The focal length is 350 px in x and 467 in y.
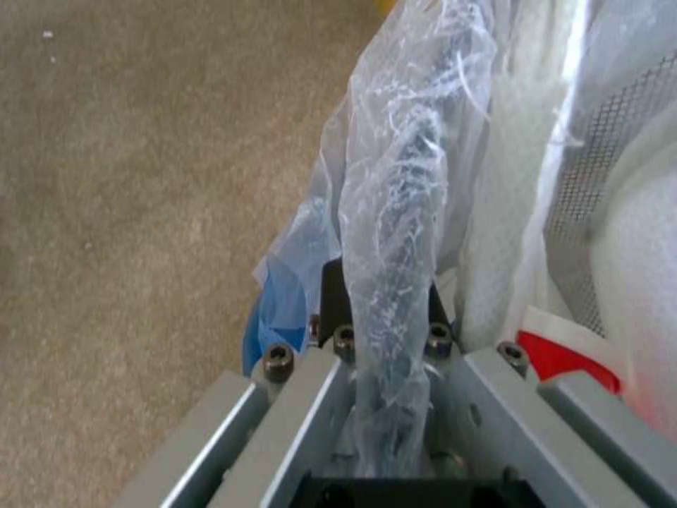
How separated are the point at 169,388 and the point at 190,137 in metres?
0.24

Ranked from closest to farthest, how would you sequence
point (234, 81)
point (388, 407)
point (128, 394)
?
point (388, 407) < point (128, 394) < point (234, 81)

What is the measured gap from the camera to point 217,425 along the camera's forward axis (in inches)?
2.92

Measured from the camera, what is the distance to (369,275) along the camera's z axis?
0.331 feet

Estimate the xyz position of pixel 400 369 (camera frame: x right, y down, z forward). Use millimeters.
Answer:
(18, 25, 99)

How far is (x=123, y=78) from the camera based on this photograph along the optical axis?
471mm

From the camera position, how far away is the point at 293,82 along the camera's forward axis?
510 mm

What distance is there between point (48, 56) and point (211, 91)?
219 millimetres

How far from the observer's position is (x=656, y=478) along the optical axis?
0.06 m

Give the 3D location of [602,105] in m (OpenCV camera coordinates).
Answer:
(0.116, -0.049, 0.150)

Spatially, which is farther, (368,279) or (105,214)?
(105,214)

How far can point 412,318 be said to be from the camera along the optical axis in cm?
9.9

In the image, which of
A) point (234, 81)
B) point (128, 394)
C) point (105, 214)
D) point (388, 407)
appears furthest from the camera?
point (234, 81)

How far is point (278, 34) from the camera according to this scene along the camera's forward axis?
535mm

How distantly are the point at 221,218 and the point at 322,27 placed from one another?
0.974 ft

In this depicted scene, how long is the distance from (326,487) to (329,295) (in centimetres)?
6.1

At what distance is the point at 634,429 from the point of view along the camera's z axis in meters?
0.07

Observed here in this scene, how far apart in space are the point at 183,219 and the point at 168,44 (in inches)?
8.73

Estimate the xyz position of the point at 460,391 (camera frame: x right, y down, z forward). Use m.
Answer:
(0.033, 0.027, 0.091)

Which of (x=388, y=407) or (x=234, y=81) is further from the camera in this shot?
(x=234, y=81)

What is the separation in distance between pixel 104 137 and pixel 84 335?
194 mm

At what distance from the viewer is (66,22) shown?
1.594ft

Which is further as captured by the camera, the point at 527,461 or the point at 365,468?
the point at 365,468
